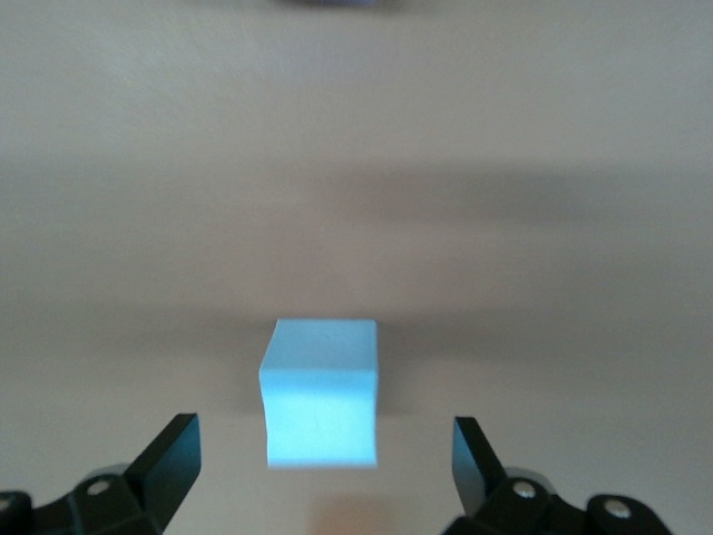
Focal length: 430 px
the blue block overall length (centimetres):
8.4
width (the blue block) (centimetres):
5.8
